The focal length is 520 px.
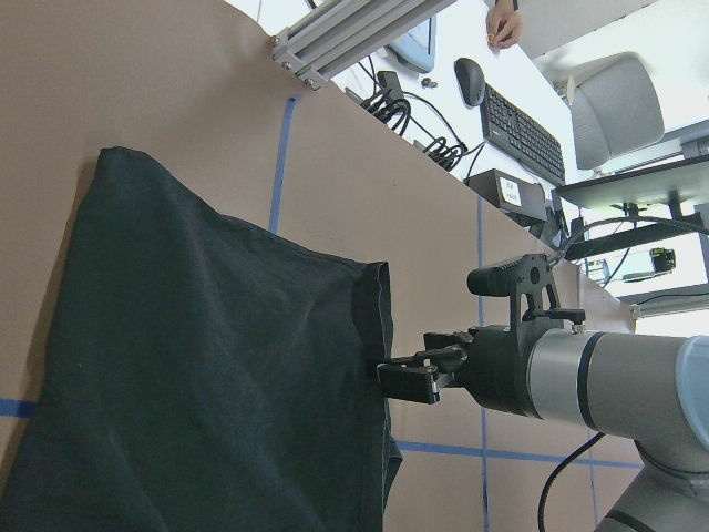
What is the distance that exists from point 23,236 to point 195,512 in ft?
0.758

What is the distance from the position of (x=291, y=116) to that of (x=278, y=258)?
0.533ft

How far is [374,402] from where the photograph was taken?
0.547 metres

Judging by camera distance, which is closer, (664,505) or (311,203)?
(664,505)

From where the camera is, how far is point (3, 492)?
0.301m

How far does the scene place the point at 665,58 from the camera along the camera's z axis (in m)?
2.163

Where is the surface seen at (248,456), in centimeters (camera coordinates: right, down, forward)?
(-8.7, 15.3, 42.2)

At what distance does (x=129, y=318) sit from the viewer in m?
0.378

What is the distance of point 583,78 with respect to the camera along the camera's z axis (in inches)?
89.92

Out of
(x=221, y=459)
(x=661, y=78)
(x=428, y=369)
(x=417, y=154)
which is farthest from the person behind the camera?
(x=661, y=78)

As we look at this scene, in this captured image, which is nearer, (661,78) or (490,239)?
(490,239)

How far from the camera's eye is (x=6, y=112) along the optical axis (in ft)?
1.135

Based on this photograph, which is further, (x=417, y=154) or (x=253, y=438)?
(x=417, y=154)

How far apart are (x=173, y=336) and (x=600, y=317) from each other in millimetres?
1079

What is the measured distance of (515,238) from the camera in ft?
3.051

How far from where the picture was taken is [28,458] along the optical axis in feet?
1.024

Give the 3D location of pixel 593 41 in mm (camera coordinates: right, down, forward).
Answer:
(974, -931, 2102)

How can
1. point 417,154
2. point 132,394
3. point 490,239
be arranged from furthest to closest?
point 490,239 → point 417,154 → point 132,394

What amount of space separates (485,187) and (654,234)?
43.6 centimetres

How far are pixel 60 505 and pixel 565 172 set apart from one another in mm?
1501

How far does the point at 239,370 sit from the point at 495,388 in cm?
21.3

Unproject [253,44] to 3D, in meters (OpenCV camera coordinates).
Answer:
(-0.105, -0.230, 0.528)

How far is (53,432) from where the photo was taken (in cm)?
32.3
